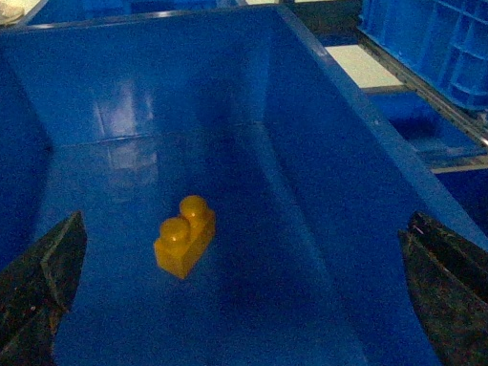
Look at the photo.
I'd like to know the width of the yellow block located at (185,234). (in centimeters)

7.5 cm

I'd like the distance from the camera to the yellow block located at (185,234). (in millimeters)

347 mm

